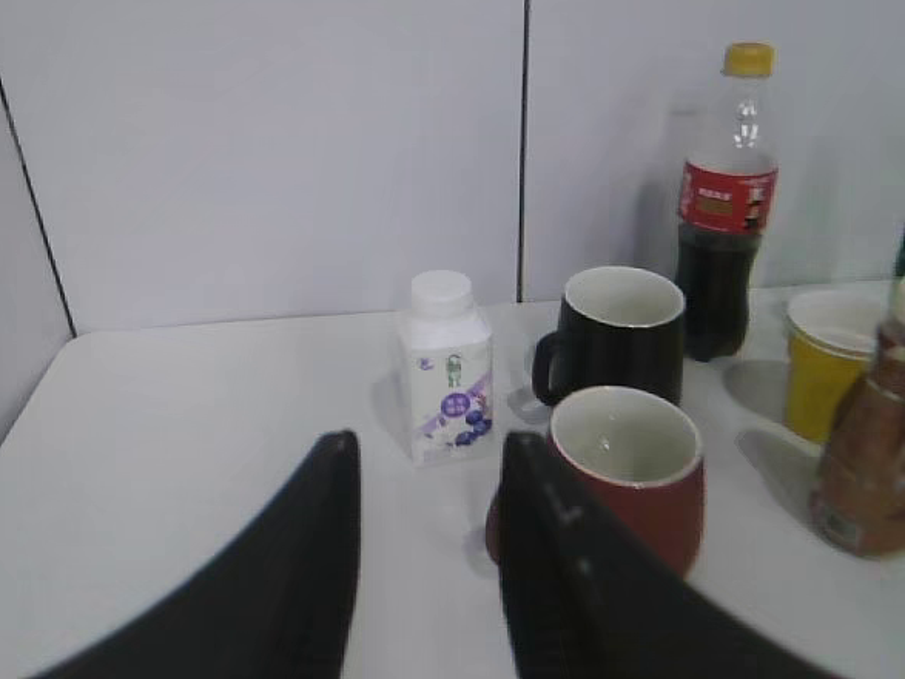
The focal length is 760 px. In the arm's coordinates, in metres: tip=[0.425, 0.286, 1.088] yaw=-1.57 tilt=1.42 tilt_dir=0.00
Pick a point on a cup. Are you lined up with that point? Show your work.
Cup: pixel (619, 335)
Where the gripper would land if it went straight down: below the image
Offset right in the image ≈ 0.126 m
Offset up in the image ≈ 0.322 m
Image right, in the arm's axes = (cos(yaw), sin(yaw)) = (cos(-1.57), sin(-1.57)) = (0.001, -1.000)
Image up, in the arm's axes = (-sin(yaw), cos(yaw)) = (1.000, 0.001)
Move = offset right · image right + offset up · image up = 0.126 · (0.001, -1.000) + 0.322 · (1.000, 0.001) = (0.322, -0.126) m
New position = tip + move = (0.425, 0.286) + (0.322, -0.126) = (0.747, 0.160) m
Distance to move = √(0.322² + (-0.126)²) = 0.346 m
Lined up (within 0.02 m)? 0.346 ≥ 0.02, so no
